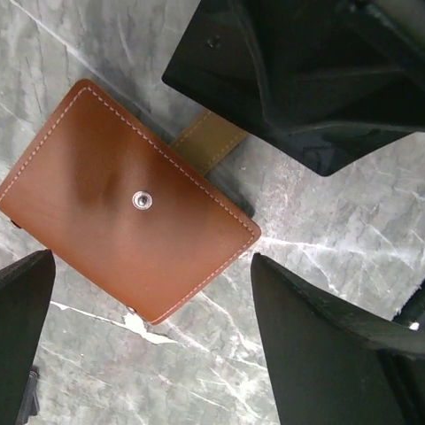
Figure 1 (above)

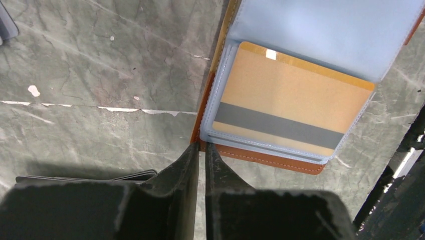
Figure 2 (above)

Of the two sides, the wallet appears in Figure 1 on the left.
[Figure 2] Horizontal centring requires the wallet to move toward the left.
